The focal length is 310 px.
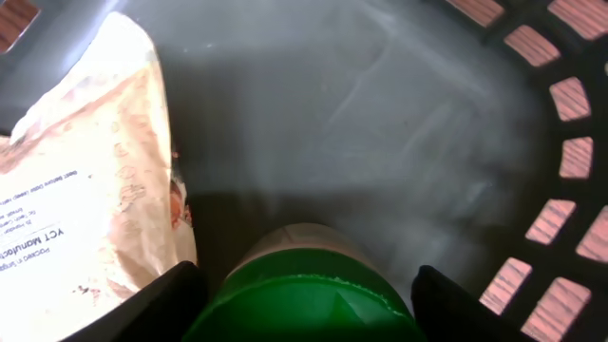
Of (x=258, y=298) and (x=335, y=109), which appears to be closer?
(x=258, y=298)

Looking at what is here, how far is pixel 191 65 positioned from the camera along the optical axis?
0.511 feet

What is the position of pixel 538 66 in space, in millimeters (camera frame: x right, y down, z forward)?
(101, -46, 133)

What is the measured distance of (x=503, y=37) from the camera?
13.3cm

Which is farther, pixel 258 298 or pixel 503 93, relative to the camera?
pixel 503 93

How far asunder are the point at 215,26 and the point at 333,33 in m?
0.060

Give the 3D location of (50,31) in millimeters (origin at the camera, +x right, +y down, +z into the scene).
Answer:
(-119, -66, 143)

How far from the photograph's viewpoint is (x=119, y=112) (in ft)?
0.381

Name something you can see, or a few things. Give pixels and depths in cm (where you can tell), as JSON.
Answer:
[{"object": "beige printed bag", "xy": [85, 190], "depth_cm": 10.8}, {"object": "green lid", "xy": [304, 306], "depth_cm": 6.7}, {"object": "basket wall", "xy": [571, 171]}]

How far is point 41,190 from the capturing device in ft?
0.353

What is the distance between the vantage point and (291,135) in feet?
0.509

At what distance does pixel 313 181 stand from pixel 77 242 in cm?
9.8

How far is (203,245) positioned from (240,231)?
20 mm

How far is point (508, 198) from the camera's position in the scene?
14.4cm

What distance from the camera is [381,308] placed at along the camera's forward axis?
0.067m

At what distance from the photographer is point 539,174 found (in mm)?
139

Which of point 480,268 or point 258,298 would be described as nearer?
point 258,298

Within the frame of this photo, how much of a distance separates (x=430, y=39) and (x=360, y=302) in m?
0.133
